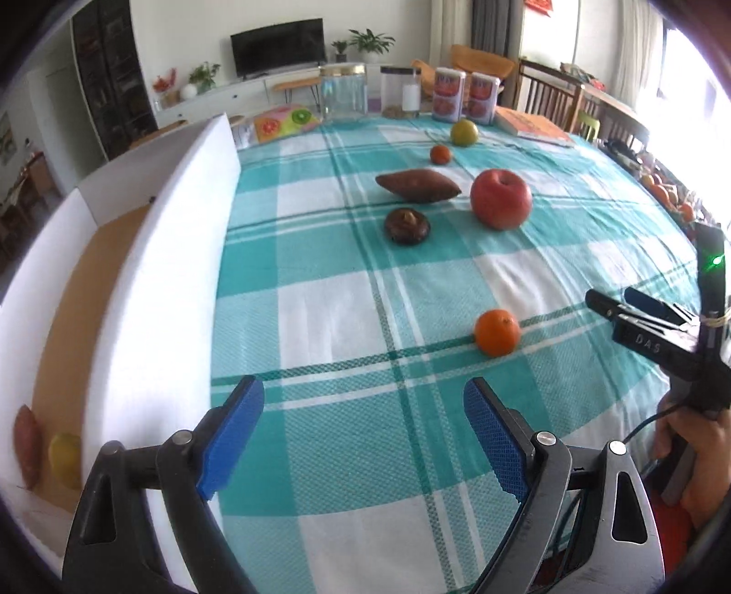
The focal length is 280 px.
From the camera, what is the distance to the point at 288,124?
1.377 ft

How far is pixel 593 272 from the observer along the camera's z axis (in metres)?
0.235

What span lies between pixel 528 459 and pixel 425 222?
0.223 meters

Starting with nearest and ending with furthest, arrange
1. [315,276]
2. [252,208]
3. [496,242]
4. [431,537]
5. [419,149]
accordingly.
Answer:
[431,537] → [315,276] → [496,242] → [252,208] → [419,149]

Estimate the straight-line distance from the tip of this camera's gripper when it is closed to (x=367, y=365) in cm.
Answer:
5.9

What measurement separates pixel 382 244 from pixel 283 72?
2.712 meters

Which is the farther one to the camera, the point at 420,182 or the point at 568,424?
the point at 420,182

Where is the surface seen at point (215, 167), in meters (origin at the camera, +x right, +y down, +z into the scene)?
(-0.160, -0.148, 0.254)

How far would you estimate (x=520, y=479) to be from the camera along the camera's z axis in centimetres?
5.8

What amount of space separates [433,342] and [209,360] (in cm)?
16.7

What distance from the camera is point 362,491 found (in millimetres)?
139

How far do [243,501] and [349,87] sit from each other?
23.23 inches

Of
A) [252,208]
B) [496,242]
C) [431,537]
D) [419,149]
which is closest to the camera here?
[431,537]

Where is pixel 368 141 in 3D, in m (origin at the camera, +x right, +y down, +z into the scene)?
(0.011, -0.264, 0.410)

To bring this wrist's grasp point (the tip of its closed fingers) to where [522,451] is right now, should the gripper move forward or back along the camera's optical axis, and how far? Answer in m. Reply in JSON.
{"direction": "back", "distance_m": 0.067}

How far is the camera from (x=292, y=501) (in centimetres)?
13.5

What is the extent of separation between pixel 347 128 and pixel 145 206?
379mm

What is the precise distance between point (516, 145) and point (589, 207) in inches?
7.89

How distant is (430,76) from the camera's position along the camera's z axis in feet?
4.813

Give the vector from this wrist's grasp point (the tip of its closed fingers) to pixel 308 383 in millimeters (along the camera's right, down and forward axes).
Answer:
(-36, 19, 50)

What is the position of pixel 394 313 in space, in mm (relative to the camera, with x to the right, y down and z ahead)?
(24, 8, 213)

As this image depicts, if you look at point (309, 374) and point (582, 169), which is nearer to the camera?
point (309, 374)

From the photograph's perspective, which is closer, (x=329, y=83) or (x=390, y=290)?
(x=390, y=290)

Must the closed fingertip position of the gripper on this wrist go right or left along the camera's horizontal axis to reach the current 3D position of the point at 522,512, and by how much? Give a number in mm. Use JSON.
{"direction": "right", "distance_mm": 37}

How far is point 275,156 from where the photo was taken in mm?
389

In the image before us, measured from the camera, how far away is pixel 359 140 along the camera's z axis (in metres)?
0.410

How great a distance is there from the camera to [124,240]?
284 millimetres
